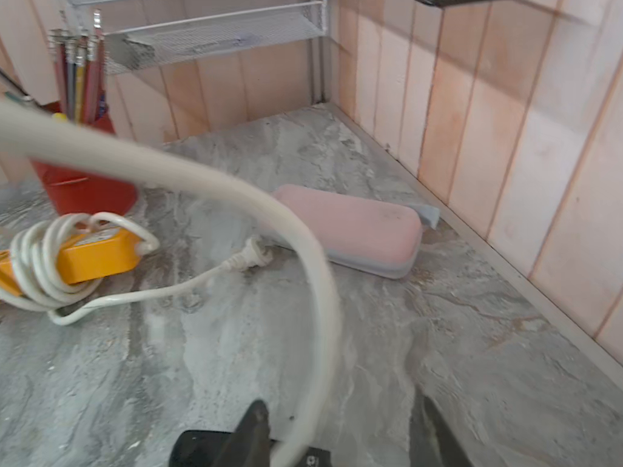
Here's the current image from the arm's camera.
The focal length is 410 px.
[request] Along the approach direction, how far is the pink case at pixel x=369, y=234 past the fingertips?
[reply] 28.6 centimetres
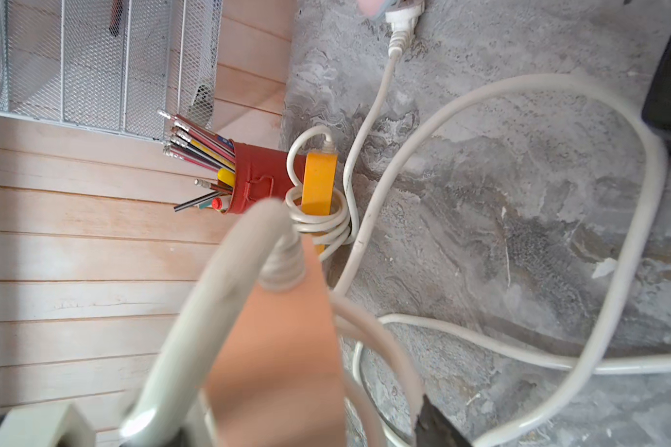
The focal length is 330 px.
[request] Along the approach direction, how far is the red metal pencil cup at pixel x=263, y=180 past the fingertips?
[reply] 34.7 centimetres
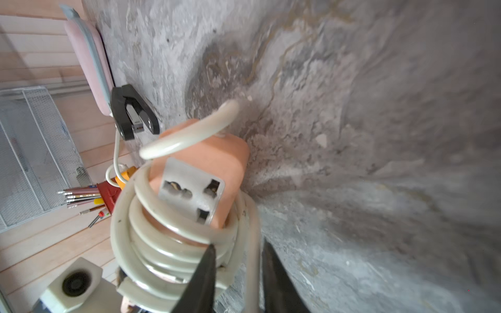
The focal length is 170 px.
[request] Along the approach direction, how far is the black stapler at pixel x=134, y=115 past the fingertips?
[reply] 18.1 centimetres
